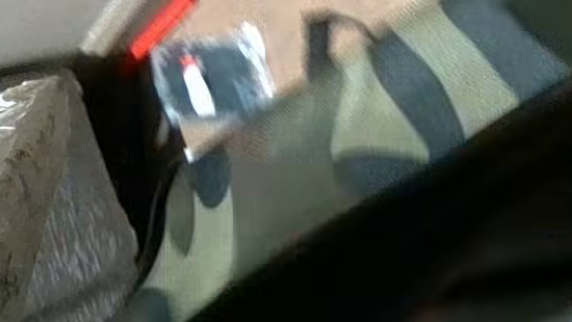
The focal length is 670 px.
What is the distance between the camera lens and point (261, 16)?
1.955 feet

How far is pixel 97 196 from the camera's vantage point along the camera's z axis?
2.392 ft

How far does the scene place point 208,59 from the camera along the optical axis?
67.3 centimetres

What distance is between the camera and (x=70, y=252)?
701 millimetres

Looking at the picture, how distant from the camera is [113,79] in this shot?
0.819 meters
